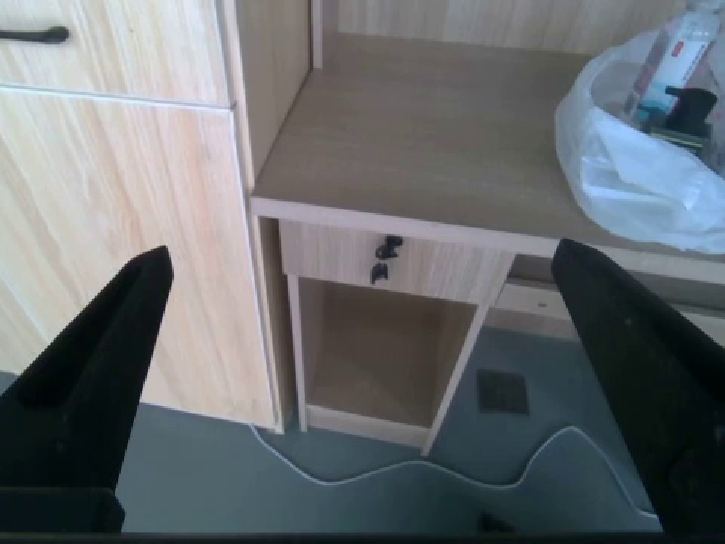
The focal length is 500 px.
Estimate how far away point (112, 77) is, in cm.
45.4
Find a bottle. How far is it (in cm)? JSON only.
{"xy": [692, 30], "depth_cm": 48.0}
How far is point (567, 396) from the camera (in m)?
1.010
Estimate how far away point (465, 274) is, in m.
0.562
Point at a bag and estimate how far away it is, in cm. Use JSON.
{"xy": [648, 189], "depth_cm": 43.6}
